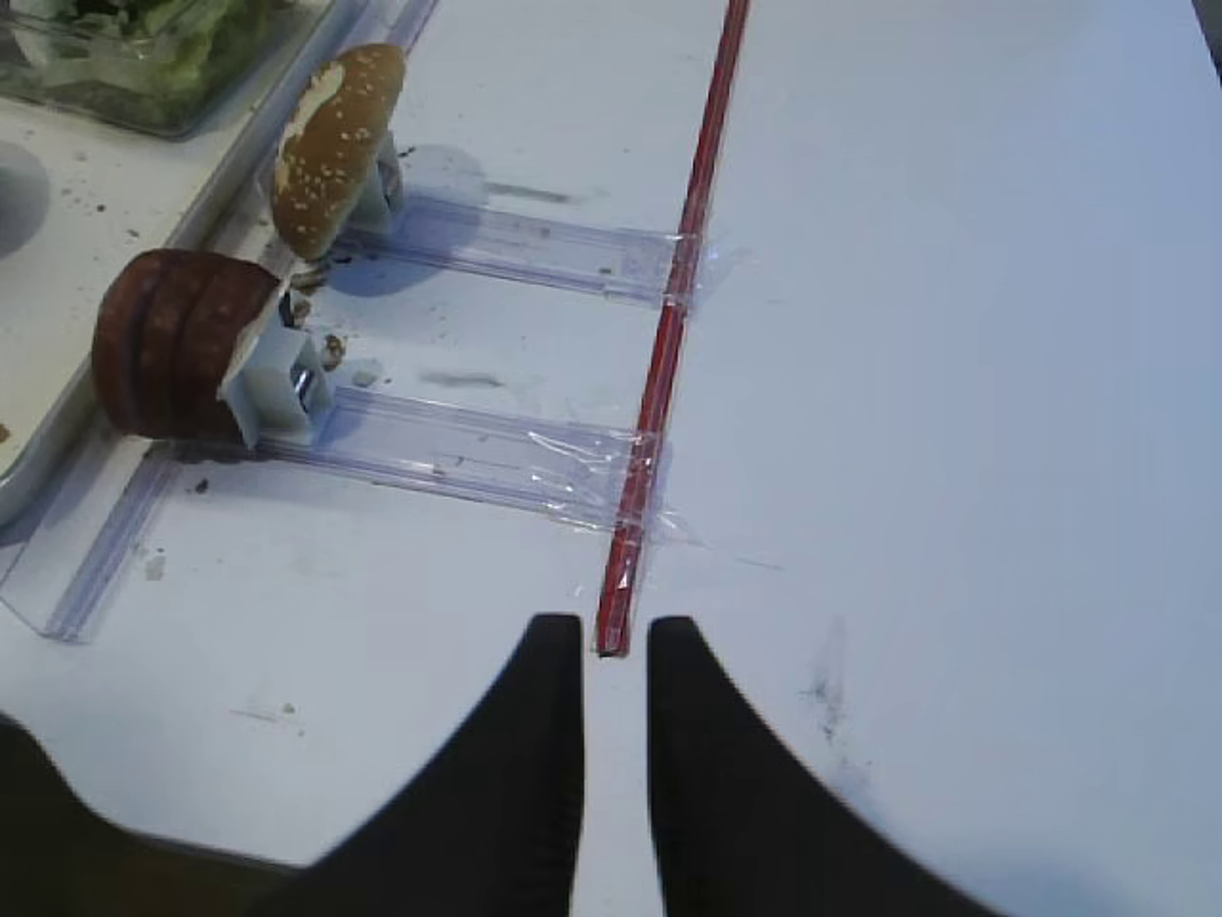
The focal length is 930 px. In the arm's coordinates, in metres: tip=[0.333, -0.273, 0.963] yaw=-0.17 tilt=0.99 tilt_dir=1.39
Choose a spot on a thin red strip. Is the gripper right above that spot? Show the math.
Thin red strip: pixel (673, 316)
Going straight down, the gripper lands at: (600, 903)
Error right in the image ~ 0.027 m
Error up in the image ~ 0.219 m
Image right, in the arm's axes = (cos(yaw), sin(yaw)) = (cos(-0.17), sin(-0.17)) = (0.986, -0.169)
Image up, in the arm's axes = (-sin(yaw), cos(yaw)) = (0.169, 0.986)
Move = error right * image right + error up * image up = 0.027 * (0.986, -0.169) + 0.219 * (0.169, 0.986) = (0.064, 0.211) m
Target = tip + move = (0.333, -0.273) + (0.064, 0.211) = (0.397, -0.062) m
Distance to move = sqrt(0.064**2 + 0.211**2) = 0.220 m
Lined up (within 0.02 m)? 0.220 >= 0.02, so no
